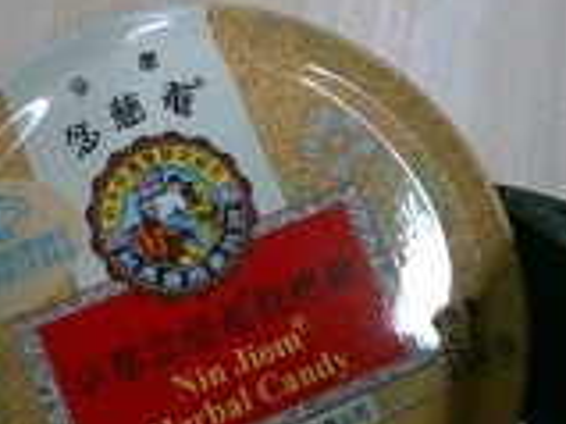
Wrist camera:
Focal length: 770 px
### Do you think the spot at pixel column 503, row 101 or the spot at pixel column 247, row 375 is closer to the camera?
The spot at pixel column 247, row 375.

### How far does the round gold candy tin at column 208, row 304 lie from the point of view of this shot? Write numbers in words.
Eight centimetres.

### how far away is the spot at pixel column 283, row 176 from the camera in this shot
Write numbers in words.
Eight centimetres.

